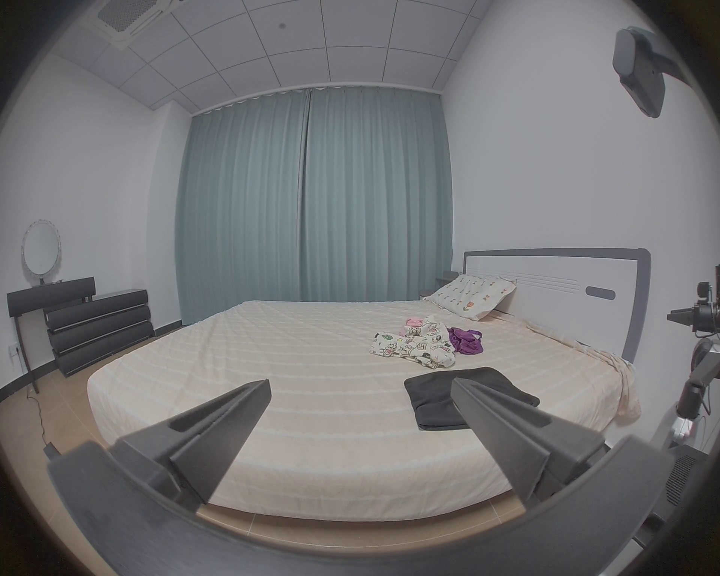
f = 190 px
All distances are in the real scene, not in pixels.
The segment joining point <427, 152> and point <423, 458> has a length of 2.5 metres.
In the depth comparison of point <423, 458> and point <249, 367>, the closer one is point <423, 458>.
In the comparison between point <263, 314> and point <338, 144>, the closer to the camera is point <263, 314>.
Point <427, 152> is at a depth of 1.8 metres.
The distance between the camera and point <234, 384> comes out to 0.5 metres.
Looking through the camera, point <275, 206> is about 1.9 metres away.
